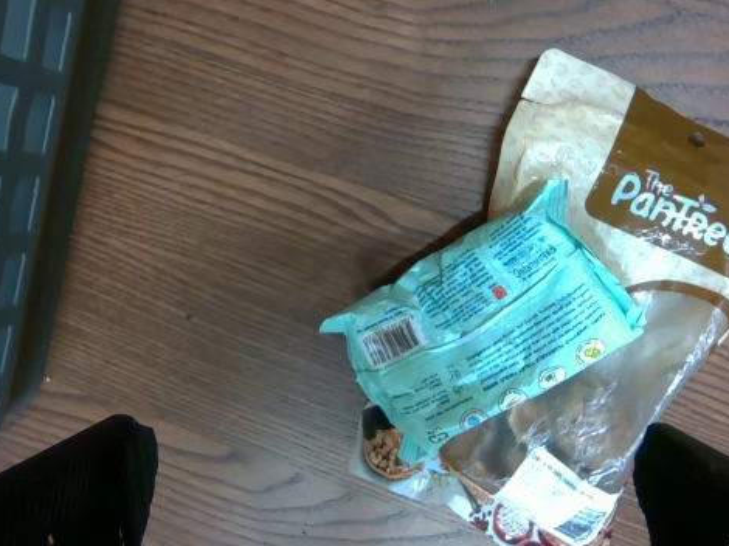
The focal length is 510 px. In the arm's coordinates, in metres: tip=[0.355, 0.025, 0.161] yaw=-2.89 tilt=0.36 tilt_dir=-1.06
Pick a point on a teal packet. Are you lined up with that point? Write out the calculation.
Teal packet: at (506, 311)
Spot straight below the gripper: (415, 310)
Error right in the picture ≈ 0.039 m
Error up in the picture ≈ 0.002 m
Picture right, in the arm's axes = (cos(yaw), sin(yaw)) = (cos(-2.89), sin(-2.89)) = (-0.969, -0.249)
Picture up, in the arm's axes = (-sin(yaw), cos(yaw)) = (0.249, -0.969)
Move = error right · picture right + error up · picture up = 0.039 · (-0.969, -0.249) + 0.002 · (0.249, -0.969) = (-0.037, -0.012) m
Goal = tip + move = (0.355, 0.025) + (-0.037, -0.012) = (0.318, 0.013) m
Distance to move = √((-0.037)² + (-0.012)²) = 0.039 m
Lined up (within 0.02 m)? 0.039 ≥ 0.02, so no
